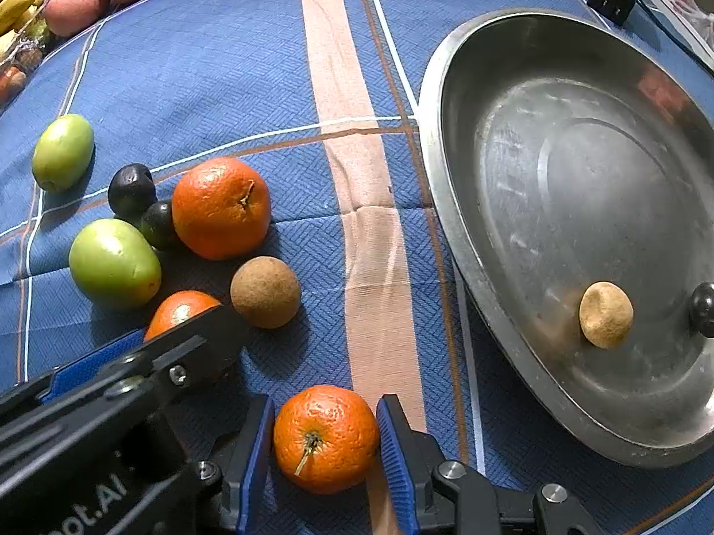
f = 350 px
Q: Going from the bottom of the image toward the top, which do you get to later: the small dark fruit at pixel <155, 224> or the tangerine at pixel <324, 434>?
A: the small dark fruit
Q: If the image were flipped left-to-right, on which side of the tangerine at pixel <324, 434> would the small dark fruit at pixel <155, 224> be, left or right?
A: right
Q: Taking the top-left corner as the origin, which would have the maximum y pixel coordinate, the tan fruit at pixel <264, 286> or the tangerine at pixel <324, 434>?
A: the tangerine
Q: If the small dark fruit at pixel <155, 224> tows the tangerine at pixel <324, 434> behind it, which way is the pair heading in the image, right or left?
A: left
